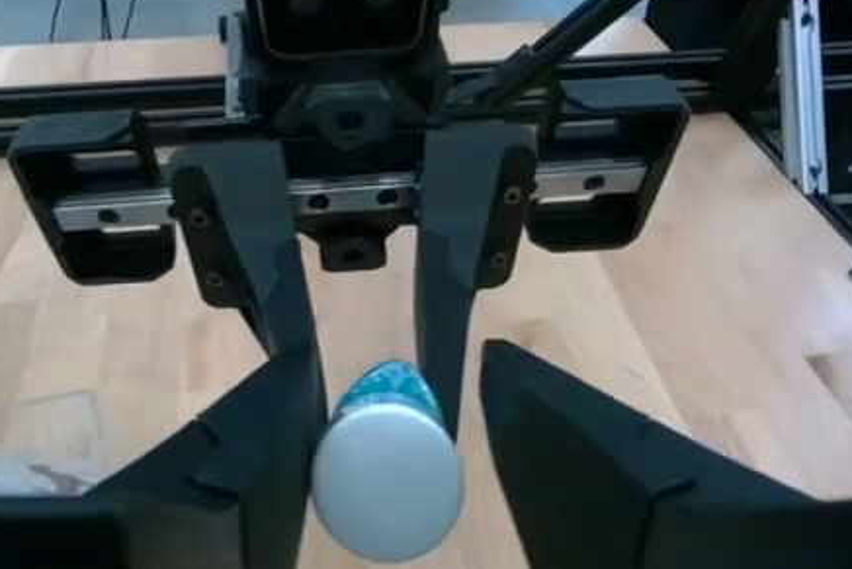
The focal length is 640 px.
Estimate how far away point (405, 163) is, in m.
0.181
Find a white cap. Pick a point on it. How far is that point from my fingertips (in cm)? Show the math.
Where the fingertips would meet: pixel (395, 361), depth ≈ 11.0 cm
White cap: pixel (385, 481), depth ≈ 9.1 cm
Ahead = object depth - fingertip depth = 9.1 - 11.0 = -1.9 cm
Right of the fingertips ≈ -0.3 cm
Down from the fingertips ≈ 1.4 cm
Distance = √(ahead² + right² + down²) = √((-1.9)² + (-0.3)² + 1.4²) = 2.4 cm
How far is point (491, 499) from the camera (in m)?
0.320
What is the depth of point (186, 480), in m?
0.061
